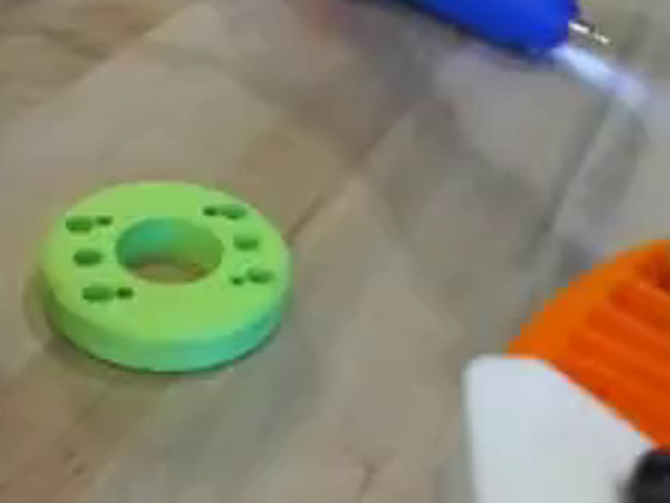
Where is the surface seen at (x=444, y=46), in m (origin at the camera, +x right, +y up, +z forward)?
(0.061, 0.113, 0.596)

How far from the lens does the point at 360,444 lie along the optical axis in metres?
0.36

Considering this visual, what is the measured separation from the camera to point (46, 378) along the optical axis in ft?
1.21

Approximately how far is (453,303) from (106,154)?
0.533 ft

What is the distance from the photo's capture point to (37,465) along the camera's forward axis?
0.34m

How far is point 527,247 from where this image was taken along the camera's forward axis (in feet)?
1.52

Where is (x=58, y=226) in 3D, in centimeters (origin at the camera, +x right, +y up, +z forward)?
(-9.9, 0.9, 40.0)

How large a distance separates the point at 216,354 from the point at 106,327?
1.50 inches

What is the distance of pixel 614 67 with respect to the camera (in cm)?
60.9

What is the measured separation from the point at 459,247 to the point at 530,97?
0.15m

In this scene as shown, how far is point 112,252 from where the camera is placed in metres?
0.39

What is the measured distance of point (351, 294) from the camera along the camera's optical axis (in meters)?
0.42

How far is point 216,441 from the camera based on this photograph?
0.36 meters

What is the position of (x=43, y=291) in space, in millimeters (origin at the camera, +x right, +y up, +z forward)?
(-104, -14, 401)

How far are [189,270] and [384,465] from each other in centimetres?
11.1

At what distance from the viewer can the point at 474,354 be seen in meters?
0.41

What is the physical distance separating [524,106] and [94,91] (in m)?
0.21

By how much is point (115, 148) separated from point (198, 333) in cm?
13.7
